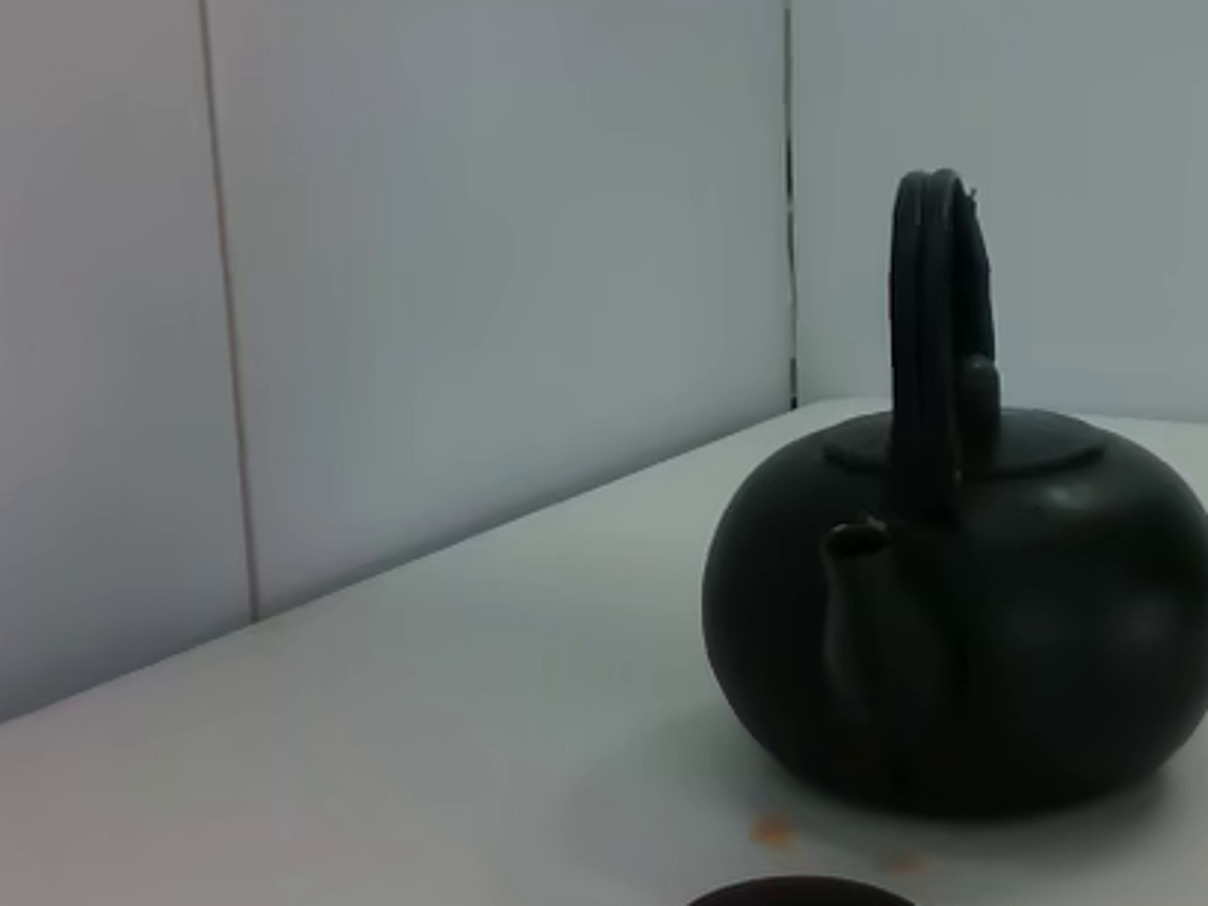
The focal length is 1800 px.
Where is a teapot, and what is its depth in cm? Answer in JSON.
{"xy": [966, 599], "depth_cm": 41.4}
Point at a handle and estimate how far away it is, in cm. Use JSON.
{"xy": [945, 398], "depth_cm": 42.3}
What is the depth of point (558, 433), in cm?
79.7
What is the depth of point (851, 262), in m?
0.954
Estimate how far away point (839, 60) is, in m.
0.930
